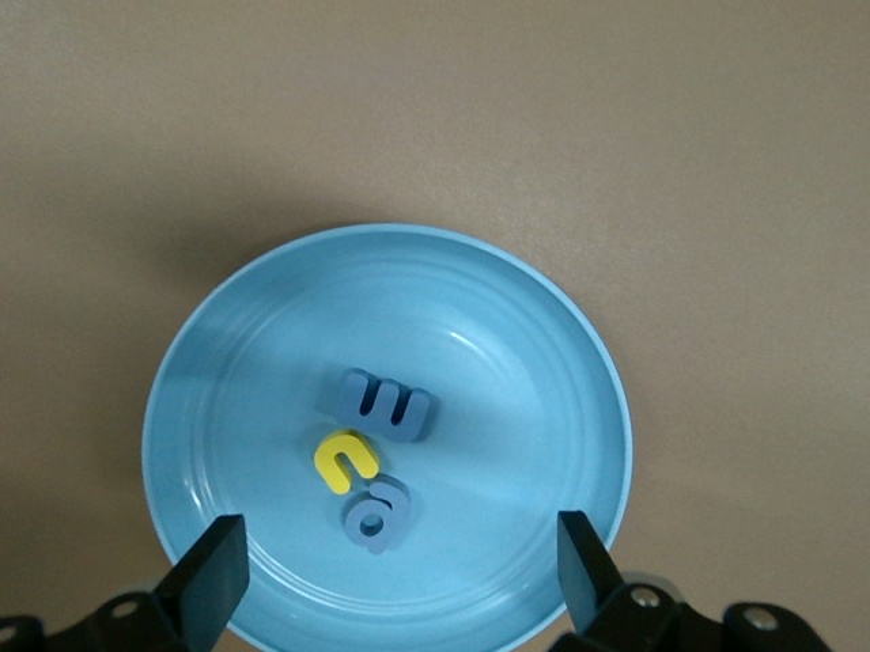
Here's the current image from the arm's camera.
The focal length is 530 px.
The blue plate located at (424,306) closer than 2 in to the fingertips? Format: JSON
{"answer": false}
